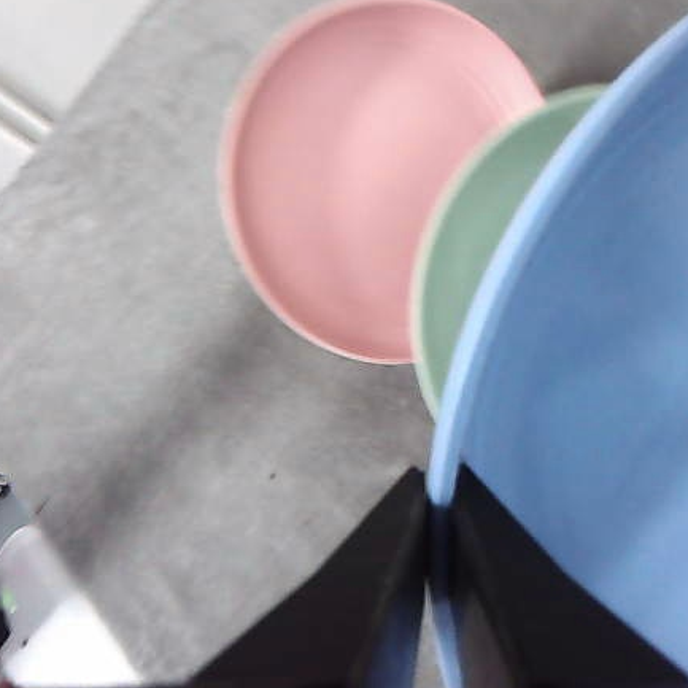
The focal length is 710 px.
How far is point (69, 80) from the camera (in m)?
1.267
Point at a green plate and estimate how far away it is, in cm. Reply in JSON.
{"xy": [471, 218], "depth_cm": 31.9}
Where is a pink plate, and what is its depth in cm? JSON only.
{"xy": [356, 115], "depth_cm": 41.5}
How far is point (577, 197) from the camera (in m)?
0.123
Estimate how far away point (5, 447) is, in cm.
59.2
